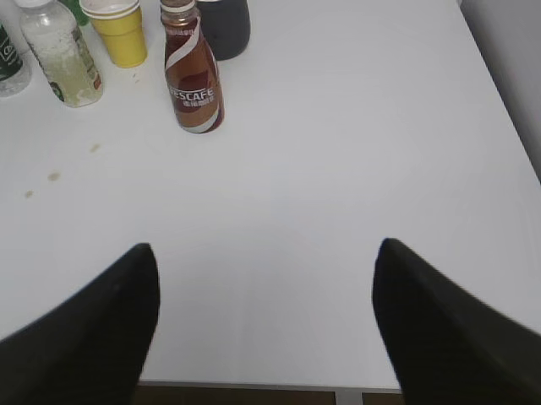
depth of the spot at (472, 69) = 54.2 centimeters.
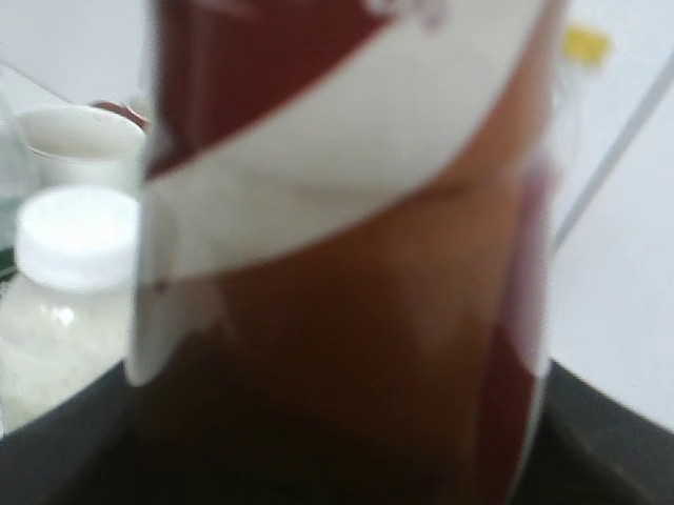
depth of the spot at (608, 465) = 6.1 centimeters.
